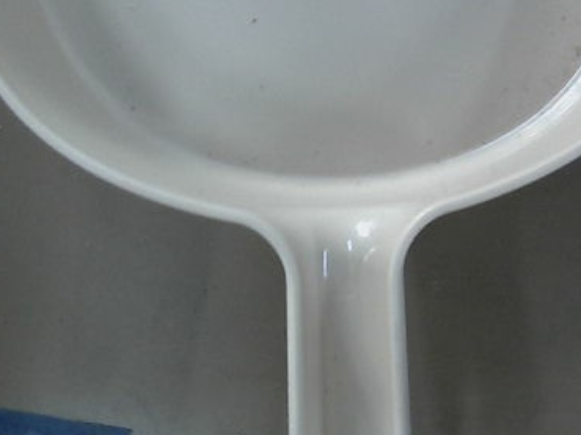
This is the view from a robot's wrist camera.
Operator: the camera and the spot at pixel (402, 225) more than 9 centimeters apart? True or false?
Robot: true
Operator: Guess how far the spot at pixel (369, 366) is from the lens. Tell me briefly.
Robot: The range from the camera to the spot at pixel (369, 366) is 18.6 centimeters.
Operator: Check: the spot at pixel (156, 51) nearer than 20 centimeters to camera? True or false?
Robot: false
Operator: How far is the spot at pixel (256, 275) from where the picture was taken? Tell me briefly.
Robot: The range from the camera to the spot at pixel (256, 275) is 26.2 centimeters.
